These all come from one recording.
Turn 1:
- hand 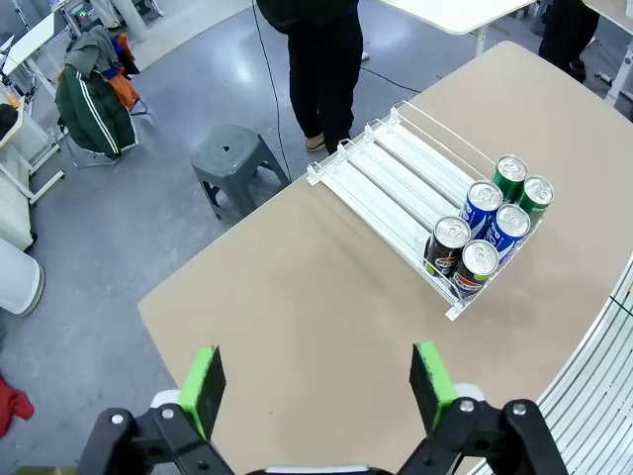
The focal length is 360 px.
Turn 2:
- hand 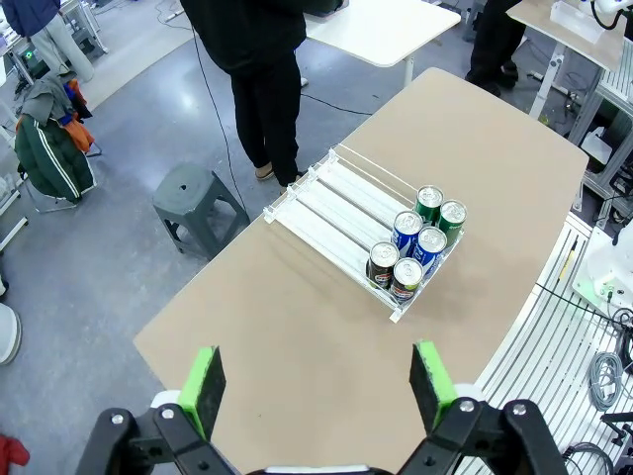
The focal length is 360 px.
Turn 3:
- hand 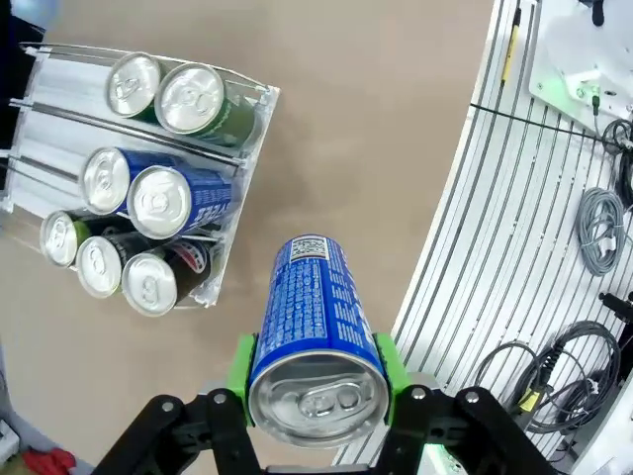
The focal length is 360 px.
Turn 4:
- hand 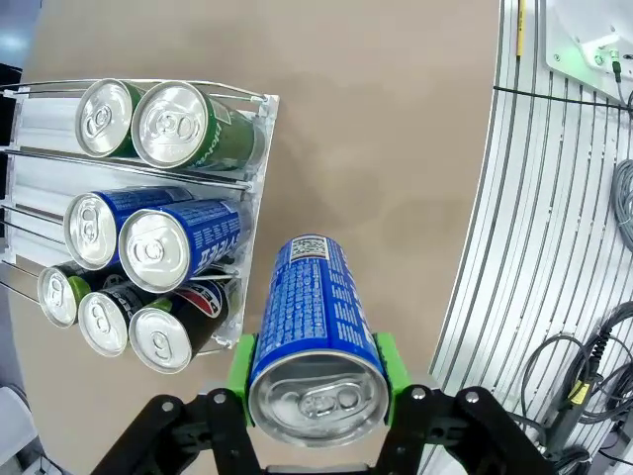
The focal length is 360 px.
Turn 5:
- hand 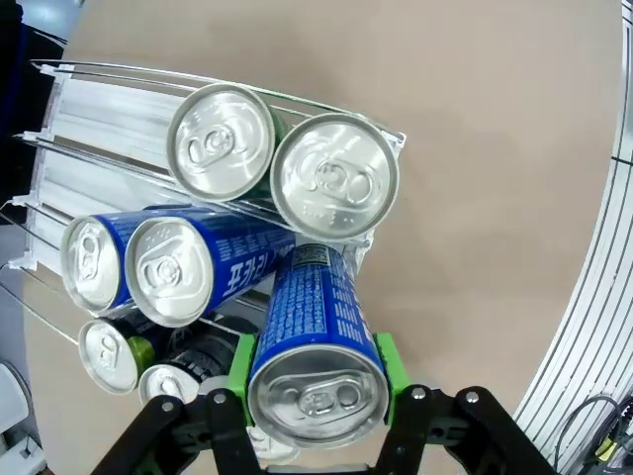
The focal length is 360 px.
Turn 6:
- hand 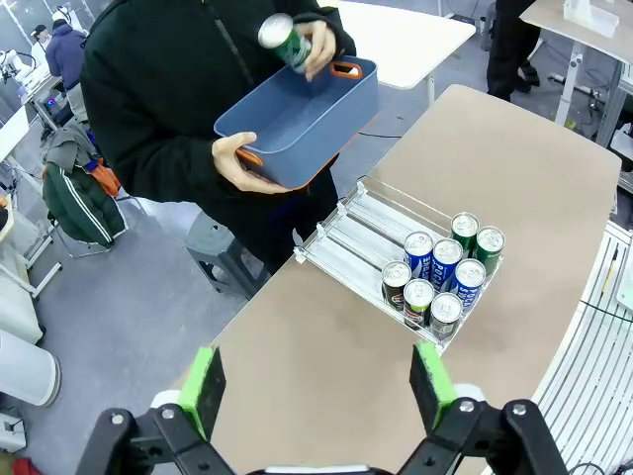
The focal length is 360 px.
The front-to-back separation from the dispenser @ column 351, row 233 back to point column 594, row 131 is 1.05m.
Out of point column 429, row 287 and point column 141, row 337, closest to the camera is point column 429, row 287.
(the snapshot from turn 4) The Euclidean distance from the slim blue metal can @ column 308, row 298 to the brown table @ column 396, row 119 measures 0.23m.
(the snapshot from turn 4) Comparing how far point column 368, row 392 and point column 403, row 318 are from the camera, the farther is point column 403, row 318.
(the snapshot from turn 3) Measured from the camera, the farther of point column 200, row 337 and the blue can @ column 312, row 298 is point column 200, row 337.
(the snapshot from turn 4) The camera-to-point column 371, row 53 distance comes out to 0.30m.
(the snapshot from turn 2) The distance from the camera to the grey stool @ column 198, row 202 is 1.45m.
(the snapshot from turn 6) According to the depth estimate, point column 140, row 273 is 2.04m from the camera.
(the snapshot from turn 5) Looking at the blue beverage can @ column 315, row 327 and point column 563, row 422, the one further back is point column 563, row 422.
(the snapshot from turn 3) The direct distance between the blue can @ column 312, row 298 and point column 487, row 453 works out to 0.09m.
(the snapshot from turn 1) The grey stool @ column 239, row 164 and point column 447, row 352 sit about 1.10m from each other.
